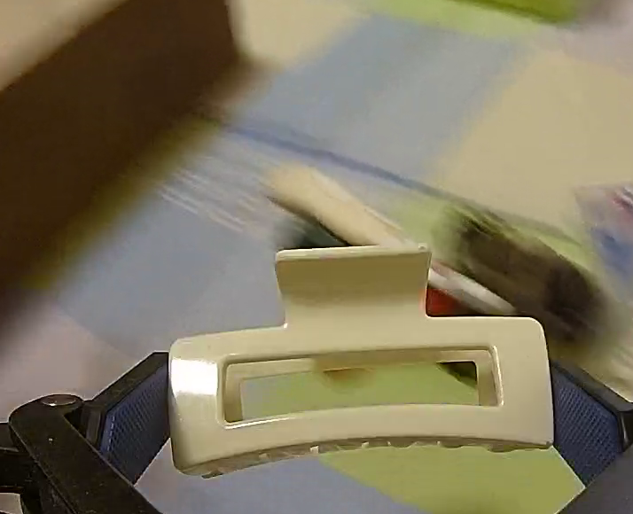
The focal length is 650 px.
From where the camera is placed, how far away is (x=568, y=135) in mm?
395

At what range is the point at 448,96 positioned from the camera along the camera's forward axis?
0.433m

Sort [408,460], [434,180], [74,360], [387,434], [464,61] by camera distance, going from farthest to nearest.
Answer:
[464,61] > [434,180] > [74,360] > [408,460] > [387,434]

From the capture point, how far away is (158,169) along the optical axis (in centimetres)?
41.7

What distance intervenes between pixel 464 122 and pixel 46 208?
264 mm

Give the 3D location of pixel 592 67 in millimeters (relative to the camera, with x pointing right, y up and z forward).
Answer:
(200, 136, 439)

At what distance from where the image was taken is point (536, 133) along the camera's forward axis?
40.1cm

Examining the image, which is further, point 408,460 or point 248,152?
point 248,152

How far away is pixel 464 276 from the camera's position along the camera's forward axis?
290mm

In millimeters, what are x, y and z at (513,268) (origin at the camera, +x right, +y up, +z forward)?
(86, -6, 282)

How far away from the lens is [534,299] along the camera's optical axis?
0.898 feet

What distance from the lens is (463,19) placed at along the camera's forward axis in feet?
1.634

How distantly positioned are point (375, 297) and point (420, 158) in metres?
0.278

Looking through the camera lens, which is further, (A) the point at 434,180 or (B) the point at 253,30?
(B) the point at 253,30

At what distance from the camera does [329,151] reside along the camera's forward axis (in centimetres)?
40.9

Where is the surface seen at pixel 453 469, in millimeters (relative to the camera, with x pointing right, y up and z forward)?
(57, -90, 266)

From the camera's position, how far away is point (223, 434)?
0.120 meters

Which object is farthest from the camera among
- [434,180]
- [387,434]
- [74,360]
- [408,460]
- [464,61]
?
[464,61]

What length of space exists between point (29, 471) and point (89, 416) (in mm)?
19

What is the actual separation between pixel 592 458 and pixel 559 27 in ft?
1.493

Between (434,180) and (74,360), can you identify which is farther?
(434,180)

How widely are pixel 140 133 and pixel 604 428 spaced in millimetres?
361

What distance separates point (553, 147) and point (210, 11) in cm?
24.3
